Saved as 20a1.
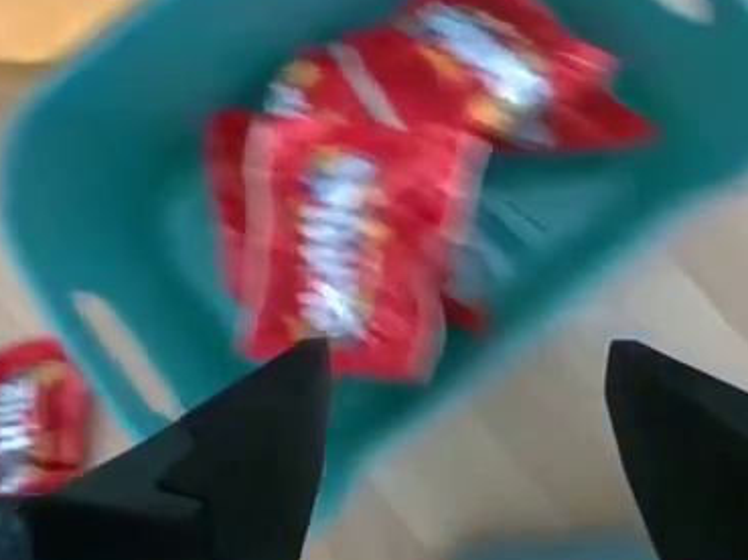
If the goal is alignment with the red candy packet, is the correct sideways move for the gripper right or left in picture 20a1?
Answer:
left
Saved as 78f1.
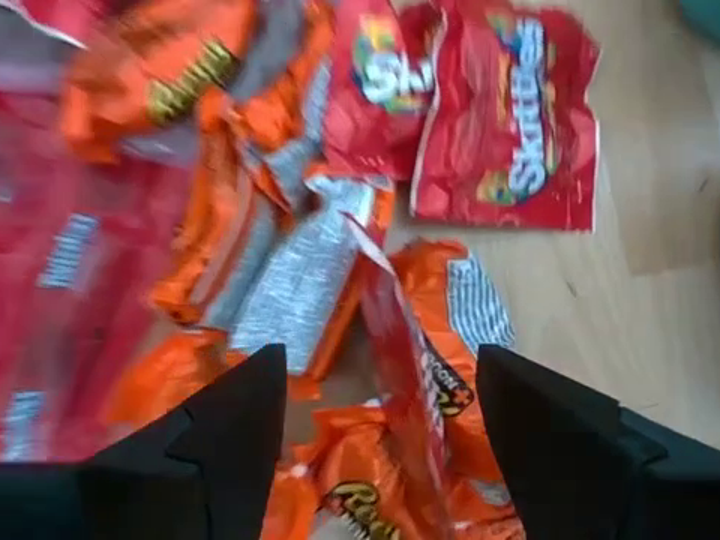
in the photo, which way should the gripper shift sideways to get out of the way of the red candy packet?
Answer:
left
